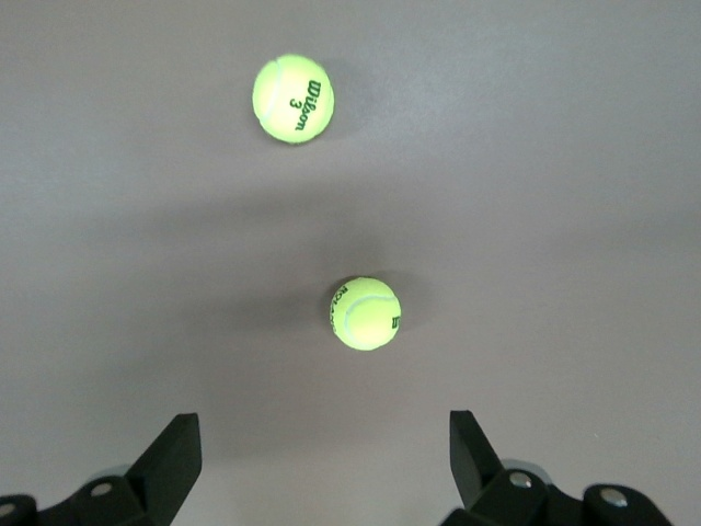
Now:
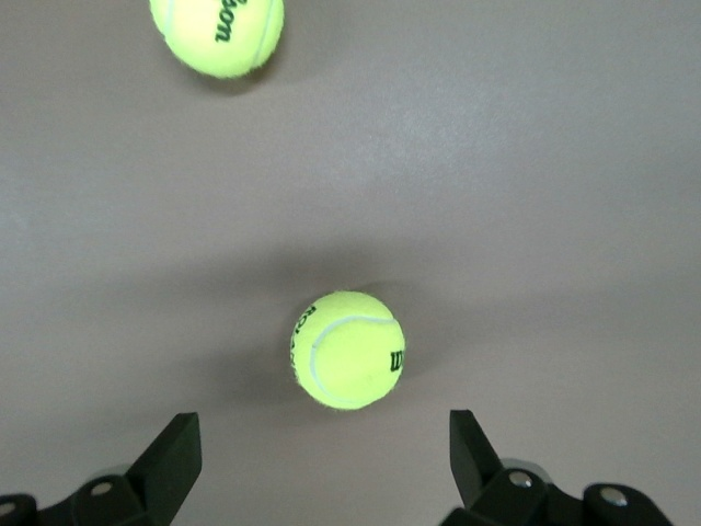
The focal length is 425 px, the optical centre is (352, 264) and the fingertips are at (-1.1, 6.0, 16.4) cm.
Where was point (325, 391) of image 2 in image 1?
[351, 339]
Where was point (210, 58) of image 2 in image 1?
[289, 136]
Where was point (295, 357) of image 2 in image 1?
[334, 318]
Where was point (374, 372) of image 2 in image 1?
[381, 329]
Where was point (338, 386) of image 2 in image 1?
[359, 336]
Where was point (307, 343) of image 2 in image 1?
[342, 311]
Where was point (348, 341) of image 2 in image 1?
[367, 310]
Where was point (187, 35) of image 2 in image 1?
[277, 126]
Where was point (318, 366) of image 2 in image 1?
[348, 325]
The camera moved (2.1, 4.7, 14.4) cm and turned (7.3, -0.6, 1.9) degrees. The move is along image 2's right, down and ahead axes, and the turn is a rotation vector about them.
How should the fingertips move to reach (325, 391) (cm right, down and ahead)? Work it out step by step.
Match in image 1: (351, 339)
Lens distortion: small
With the camera's turn undone = (351, 339) rotated by (-7.3, 0.6, -1.9) degrees = (359, 396)
Disparity in x = 359 - 325 = 34 px
Pixels from centre = 359 - 352 = 7 px
Depth = (focal length * move right - pixels from centre * move ahead) / disparity = (425 * 2.1 - 7 * 14.4) / 34 = (892.5 - 100.8) / 34 = 791.7 / 34 = 23.3 cm
Right of the camera = (x - centre x) * depth / focal length = (325 - 352) * 23.3 / 425 = -1.5 cm
Down from the camera = (y - centre y) * depth / focal length = (391 - 264) * 23.3 / 425 = 7.0 cm
Offset = (right, down, depth) - fingertips = (-1.5, 7.0, 23.3) - (-1.1, 6.0, 16.4) = (-0.4, 1.0, 6.9) cm
Would closing now pinch that exact spot? no
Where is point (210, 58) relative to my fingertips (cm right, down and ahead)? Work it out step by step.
Match in image 1: (289, 136)
Lens distortion: small
With the camera's turn undone = (289, 136) rotated by (-7.3, 0.6, -1.9) degrees = (292, 195)
Disparity in y = 195 - 58 = 137 px
Pixels from centre = 195 - 264 = -69 px
Depth = (focal length * move down - pixels from centre * move ahead) / disparity = (425 * 4.7 - (-69) * 14.4) / 137 = (1997.5 - (-993.6)) / 137 = 2991.1 / 137 = 21.8 cm
Right of the camera ~ -7.4 cm
Down from the camera ~ -10.7 cm
Offset = (right, down, depth) - fingertips = (-7.4, -10.7, 21.8) - (-1.1, 6.0, 16.4) = (-6.3, -16.7, 5.4) cm
Would closing now pinch that exact spot? no
